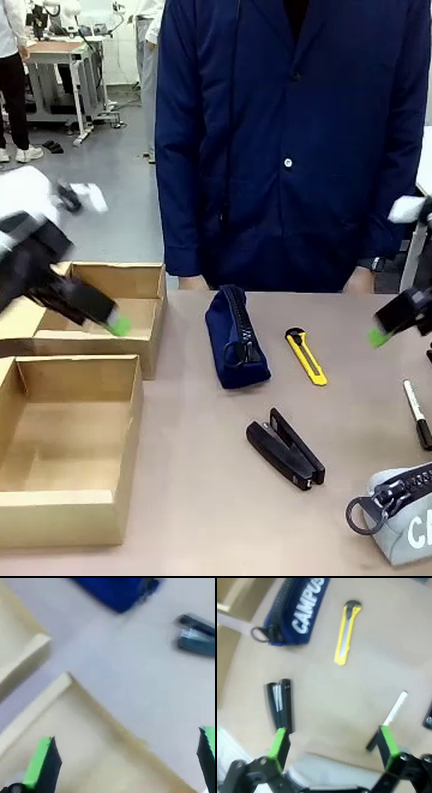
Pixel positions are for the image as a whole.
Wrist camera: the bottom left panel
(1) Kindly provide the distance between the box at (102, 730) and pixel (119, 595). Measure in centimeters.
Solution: 18.9
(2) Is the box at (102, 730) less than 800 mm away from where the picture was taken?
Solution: Yep
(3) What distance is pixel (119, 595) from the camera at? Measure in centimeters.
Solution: 33.3
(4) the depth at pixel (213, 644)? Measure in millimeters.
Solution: 373
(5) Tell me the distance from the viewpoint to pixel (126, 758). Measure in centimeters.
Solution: 34.9
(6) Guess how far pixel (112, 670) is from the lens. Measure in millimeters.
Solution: 356
